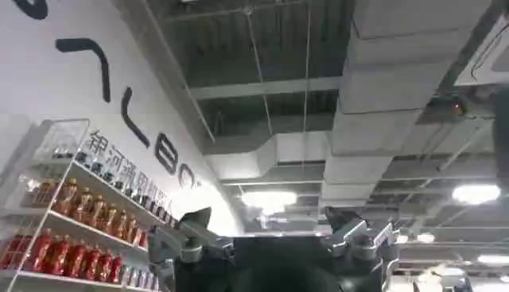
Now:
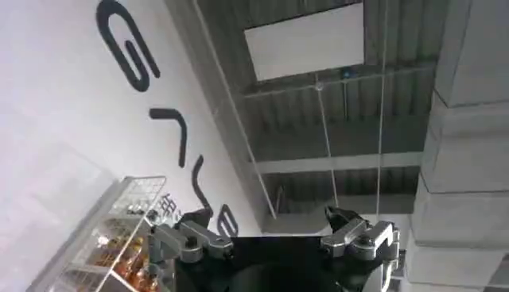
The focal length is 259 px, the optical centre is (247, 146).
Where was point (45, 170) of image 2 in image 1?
out of view
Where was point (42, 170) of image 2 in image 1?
out of view
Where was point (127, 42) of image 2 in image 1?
out of view
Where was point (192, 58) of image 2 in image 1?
out of view
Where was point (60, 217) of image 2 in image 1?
out of view
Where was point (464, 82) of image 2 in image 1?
out of view
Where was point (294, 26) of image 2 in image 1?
out of view
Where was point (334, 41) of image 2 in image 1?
out of view
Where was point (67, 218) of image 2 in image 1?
out of view
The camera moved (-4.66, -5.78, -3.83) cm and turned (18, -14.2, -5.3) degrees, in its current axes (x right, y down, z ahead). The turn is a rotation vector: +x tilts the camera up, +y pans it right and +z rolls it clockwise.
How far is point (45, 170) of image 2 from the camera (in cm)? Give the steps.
Same point in image 1: out of view, so can't triangulate
Depth by eye ≈ 75.0 cm
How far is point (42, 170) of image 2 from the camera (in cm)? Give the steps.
Same point in image 1: out of view, so can't triangulate
Depth by eye ≈ 74.3 cm
